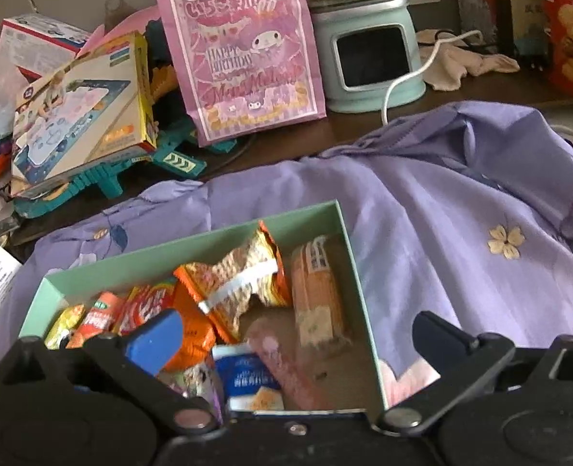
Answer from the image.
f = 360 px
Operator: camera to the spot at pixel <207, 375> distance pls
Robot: 27.1 cm.
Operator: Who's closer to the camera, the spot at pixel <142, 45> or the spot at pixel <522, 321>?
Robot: The spot at pixel <522, 321>.
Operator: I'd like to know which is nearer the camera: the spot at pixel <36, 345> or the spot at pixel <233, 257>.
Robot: The spot at pixel <36, 345>.
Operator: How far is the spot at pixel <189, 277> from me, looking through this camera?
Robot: 31.6 cm.
